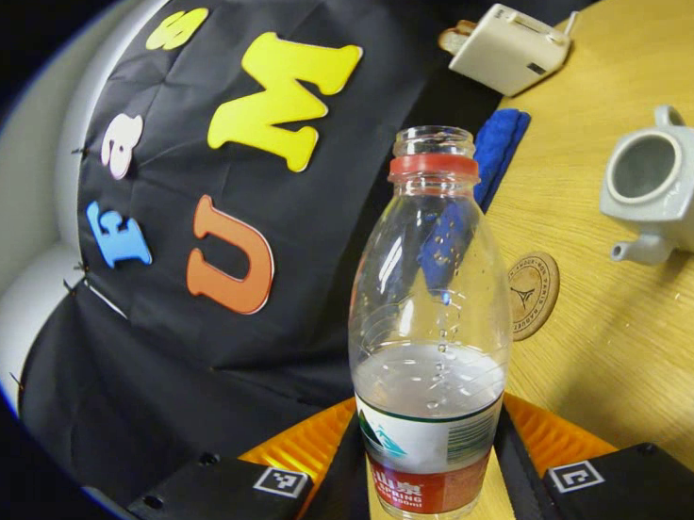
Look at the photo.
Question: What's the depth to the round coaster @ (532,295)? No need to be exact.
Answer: roughly 25 centimetres

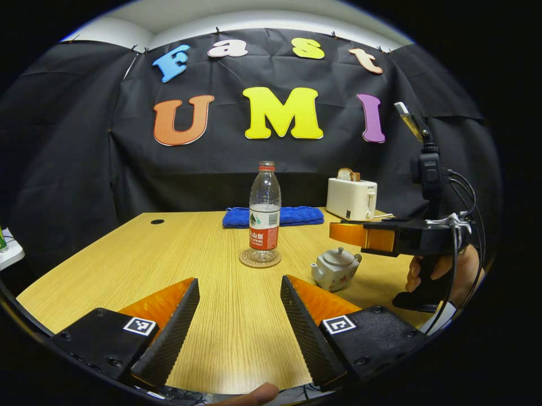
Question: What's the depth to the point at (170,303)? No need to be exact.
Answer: roughly 9 centimetres

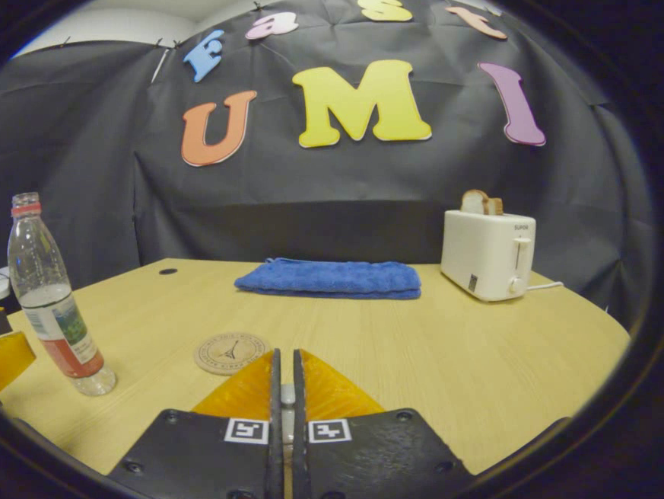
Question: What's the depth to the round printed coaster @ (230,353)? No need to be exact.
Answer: roughly 24 centimetres

